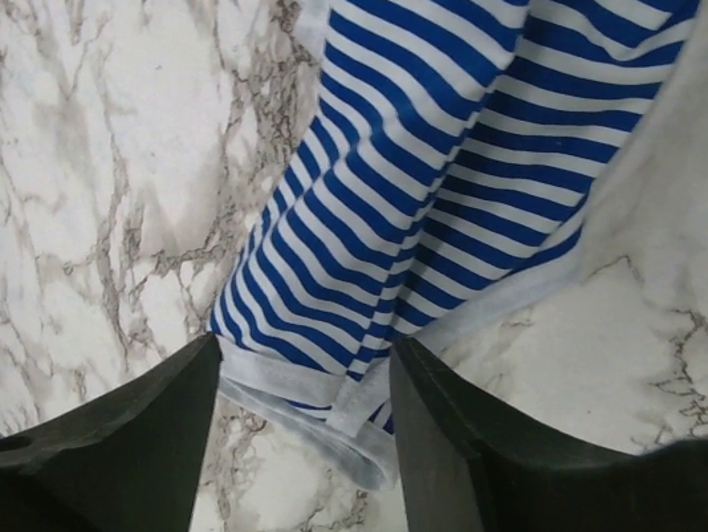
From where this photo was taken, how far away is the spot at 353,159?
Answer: The distance from the camera to the spot at 353,159 is 146mm.
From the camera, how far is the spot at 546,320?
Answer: From the lens, the spot at 546,320 is about 196mm away.
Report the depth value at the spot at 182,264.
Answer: The z-distance from the camera to the spot at 182,264 is 287mm.
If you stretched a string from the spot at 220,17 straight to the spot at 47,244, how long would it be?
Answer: As the crow flies, the spot at 220,17 to the spot at 47,244 is 219mm.
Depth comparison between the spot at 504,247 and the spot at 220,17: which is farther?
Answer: Of the spot at 504,247 and the spot at 220,17, the more distant from the viewpoint is the spot at 220,17.
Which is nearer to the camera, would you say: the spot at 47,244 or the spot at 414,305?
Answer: Of the spot at 414,305 and the spot at 47,244, the one nearer the lens is the spot at 414,305.
